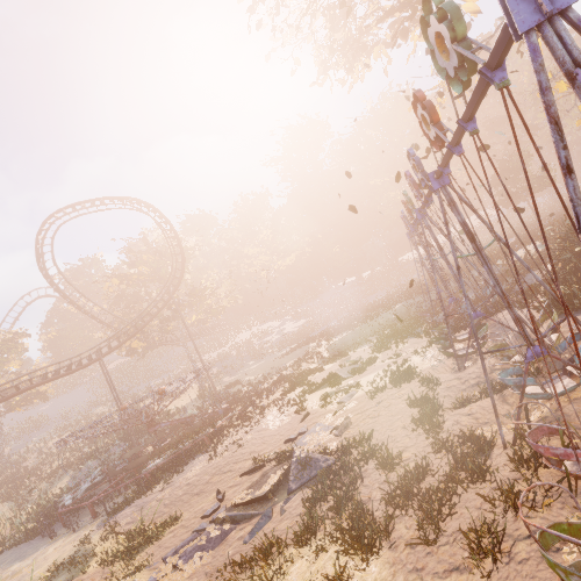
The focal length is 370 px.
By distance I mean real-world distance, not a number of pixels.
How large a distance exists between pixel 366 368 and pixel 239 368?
3221 cm

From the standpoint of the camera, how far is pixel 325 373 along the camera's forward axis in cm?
2665

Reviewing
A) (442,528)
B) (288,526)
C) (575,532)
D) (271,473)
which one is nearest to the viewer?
(575,532)

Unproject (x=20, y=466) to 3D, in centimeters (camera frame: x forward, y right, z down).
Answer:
(4514, -2984, 1935)

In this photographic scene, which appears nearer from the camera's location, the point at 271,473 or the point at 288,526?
the point at 288,526

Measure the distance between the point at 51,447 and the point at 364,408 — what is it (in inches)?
1890

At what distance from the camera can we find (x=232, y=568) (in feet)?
31.3

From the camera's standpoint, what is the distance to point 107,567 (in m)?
13.4

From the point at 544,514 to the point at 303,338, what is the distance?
45999 millimetres

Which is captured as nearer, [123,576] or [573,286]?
[123,576]

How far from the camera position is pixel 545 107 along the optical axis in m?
2.48

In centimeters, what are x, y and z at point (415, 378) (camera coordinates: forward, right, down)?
(1550, 526, 361)

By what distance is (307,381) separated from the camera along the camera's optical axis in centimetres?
2485

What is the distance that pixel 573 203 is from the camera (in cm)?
248

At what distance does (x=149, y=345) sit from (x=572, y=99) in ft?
213

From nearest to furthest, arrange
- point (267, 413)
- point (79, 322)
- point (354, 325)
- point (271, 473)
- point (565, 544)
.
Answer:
point (565, 544) < point (271, 473) < point (267, 413) < point (354, 325) < point (79, 322)

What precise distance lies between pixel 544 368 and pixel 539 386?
3308 mm

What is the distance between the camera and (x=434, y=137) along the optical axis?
662cm

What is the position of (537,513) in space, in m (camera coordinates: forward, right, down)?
(6.16, 4.08, 3.64)

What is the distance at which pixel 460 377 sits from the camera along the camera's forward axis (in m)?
13.6

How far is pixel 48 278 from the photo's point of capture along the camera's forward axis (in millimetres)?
38569

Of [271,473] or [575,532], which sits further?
[271,473]

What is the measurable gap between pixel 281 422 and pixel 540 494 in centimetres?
1470
